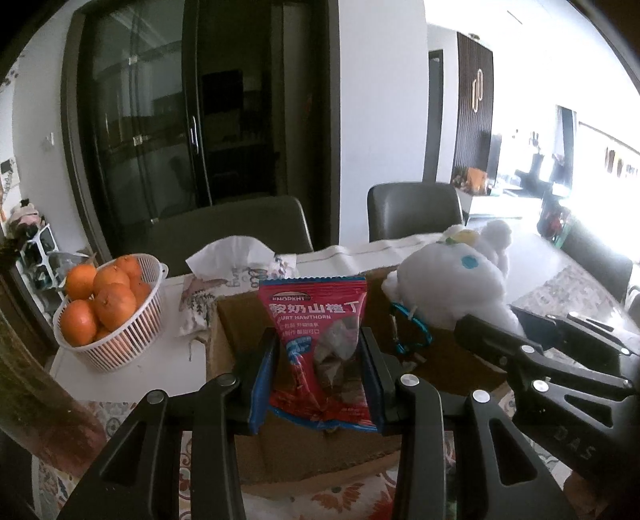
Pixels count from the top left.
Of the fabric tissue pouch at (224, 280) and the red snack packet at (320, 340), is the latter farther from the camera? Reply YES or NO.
NO
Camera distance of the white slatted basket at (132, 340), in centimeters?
28.6 centimetres
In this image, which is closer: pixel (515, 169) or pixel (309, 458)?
Pixel (309, 458)
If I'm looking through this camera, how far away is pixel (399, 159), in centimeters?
134.6 centimetres
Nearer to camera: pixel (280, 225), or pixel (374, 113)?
Pixel (280, 225)
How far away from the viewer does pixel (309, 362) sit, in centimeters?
10.0 centimetres
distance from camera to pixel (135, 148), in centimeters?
95.6 centimetres
